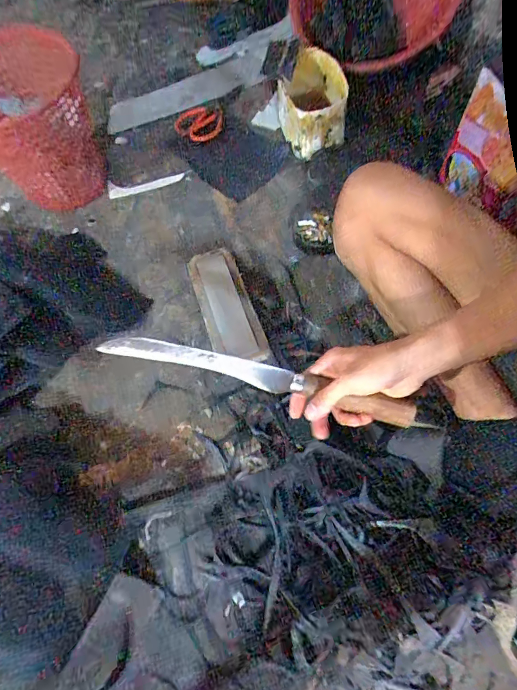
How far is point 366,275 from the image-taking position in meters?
0.512

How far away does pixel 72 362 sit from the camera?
2.256 feet

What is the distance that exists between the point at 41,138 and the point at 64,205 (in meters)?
0.210

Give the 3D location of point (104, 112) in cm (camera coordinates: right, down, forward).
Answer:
(-33.4, -50.5, 88.4)

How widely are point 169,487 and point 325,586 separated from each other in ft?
0.857

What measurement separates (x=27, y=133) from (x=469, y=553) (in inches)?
35.69

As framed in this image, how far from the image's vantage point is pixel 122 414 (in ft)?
2.219

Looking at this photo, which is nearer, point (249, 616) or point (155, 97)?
point (249, 616)

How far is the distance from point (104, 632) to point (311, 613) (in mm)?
271

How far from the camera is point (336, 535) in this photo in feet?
1.729

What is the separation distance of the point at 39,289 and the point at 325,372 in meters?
0.546

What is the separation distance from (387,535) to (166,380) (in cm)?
40.3

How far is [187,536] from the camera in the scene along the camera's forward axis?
1.928ft

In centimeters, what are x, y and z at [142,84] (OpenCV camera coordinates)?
(-23.7, -52.9, 82.8)

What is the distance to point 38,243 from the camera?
2.540 ft

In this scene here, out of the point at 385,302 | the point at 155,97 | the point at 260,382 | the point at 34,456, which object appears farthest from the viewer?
the point at 155,97

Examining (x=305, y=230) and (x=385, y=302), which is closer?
(x=385, y=302)

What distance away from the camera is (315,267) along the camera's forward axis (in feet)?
2.426

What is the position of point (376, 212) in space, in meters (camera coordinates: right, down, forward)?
(0.141, -0.159, 0.488)

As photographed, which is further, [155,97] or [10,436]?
[155,97]

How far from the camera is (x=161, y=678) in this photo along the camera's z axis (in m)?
0.520

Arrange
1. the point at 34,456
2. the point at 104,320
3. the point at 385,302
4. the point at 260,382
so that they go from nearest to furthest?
the point at 260,382, the point at 385,302, the point at 34,456, the point at 104,320

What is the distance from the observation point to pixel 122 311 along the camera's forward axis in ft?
2.389
